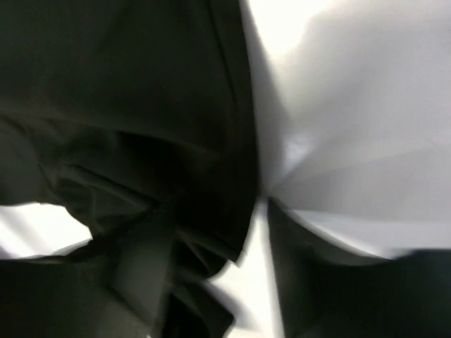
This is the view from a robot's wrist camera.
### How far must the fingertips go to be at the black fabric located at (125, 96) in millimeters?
Approx. 78 millimetres.

